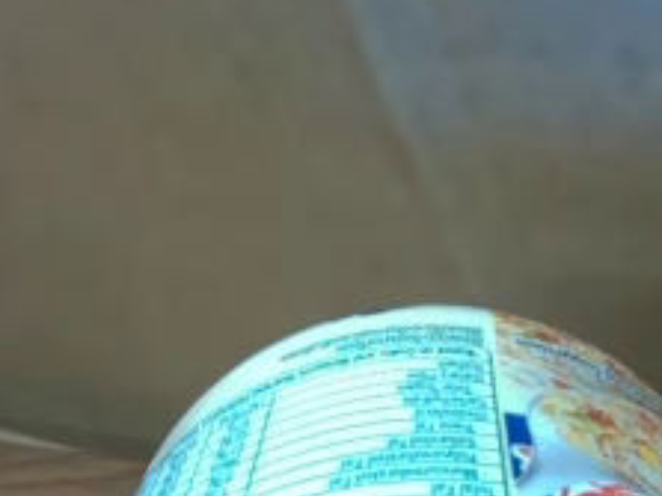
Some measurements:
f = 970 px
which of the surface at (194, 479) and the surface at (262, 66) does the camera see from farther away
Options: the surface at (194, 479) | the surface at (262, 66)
the surface at (262, 66)
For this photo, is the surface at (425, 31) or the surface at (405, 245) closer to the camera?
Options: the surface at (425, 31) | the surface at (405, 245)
the surface at (425, 31)
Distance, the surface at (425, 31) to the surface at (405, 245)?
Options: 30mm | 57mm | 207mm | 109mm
57mm
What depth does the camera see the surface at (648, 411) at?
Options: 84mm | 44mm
84mm
